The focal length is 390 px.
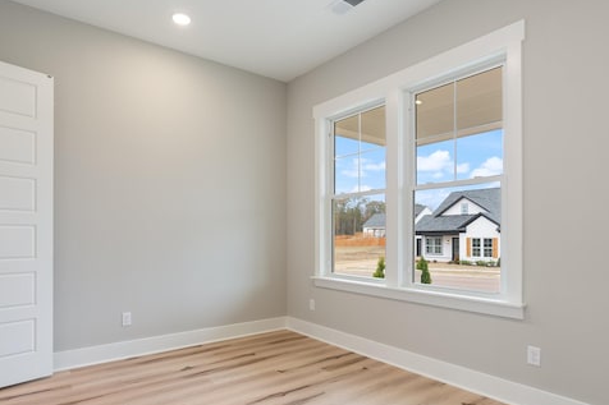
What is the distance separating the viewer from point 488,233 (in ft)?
9.79

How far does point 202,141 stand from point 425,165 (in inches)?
87.6

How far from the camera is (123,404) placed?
249 centimetres

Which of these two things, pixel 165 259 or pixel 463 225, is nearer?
pixel 463 225

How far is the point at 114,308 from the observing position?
3414 mm

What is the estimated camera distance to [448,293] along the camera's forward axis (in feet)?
10.3

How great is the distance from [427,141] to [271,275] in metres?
2.30

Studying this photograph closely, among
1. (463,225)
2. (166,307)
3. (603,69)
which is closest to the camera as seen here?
(603,69)

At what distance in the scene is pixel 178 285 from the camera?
382 centimetres

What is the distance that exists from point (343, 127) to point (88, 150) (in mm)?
2524

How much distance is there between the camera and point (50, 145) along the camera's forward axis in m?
3.02

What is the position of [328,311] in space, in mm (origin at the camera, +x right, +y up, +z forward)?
(248, -1163, 4120)

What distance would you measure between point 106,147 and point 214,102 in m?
1.23

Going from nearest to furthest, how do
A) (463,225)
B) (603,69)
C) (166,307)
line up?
(603,69) → (463,225) → (166,307)

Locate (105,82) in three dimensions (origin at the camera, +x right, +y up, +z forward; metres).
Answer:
(-1.79, 1.08, 3.51)

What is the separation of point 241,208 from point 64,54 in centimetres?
215

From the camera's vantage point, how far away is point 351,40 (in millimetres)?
3867

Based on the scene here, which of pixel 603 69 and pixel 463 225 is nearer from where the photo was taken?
pixel 603 69

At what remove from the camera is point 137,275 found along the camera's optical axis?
3.57 metres

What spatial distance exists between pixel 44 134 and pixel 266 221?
2.36m

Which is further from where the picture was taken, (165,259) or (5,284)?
(165,259)

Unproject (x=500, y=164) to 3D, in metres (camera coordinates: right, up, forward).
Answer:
(1.41, 0.27, 2.93)

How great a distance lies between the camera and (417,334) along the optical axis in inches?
127
